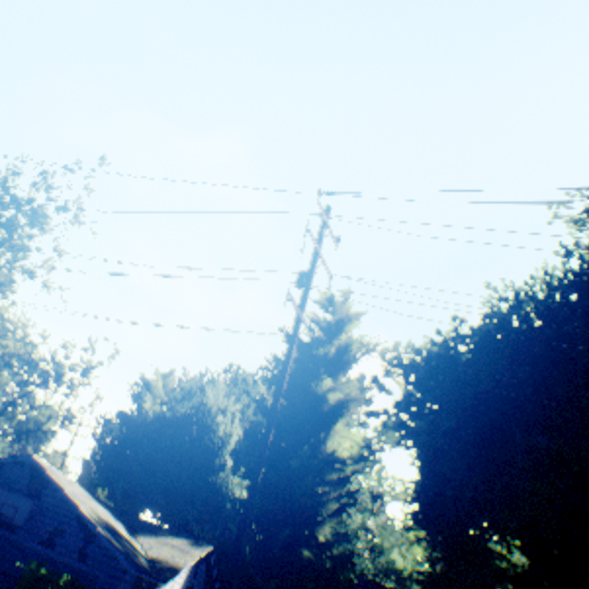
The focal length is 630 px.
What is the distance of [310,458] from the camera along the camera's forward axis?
136 ft

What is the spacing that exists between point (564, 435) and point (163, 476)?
35.2m

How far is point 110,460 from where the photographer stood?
204 feet

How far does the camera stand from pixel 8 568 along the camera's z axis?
24.7 metres

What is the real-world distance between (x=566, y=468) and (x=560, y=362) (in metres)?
5.03

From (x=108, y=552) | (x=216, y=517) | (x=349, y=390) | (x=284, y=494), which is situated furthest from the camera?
(x=216, y=517)

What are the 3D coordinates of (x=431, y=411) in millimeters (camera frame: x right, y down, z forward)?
(6549, 5436, 35126)

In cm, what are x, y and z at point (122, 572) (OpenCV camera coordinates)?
(-644, 969, 2437)

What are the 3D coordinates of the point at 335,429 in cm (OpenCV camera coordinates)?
(219, 809, 4372)

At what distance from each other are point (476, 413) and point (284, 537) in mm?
14549

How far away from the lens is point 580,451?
3442 cm

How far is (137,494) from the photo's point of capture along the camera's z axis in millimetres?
69304

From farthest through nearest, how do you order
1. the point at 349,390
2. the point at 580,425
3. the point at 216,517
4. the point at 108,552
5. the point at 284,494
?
1. the point at 216,517
2. the point at 349,390
3. the point at 284,494
4. the point at 580,425
5. the point at 108,552

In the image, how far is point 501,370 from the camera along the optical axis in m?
33.6

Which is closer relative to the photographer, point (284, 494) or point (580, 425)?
point (580, 425)

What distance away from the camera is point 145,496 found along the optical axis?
57629mm

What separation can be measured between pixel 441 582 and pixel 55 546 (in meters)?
54.9

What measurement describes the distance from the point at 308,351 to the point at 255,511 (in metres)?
10.7

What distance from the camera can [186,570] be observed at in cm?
3277

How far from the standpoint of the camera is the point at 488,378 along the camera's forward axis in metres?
33.3

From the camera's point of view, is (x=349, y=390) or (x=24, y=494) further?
(x=349, y=390)

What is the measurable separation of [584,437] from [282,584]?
58.6 feet
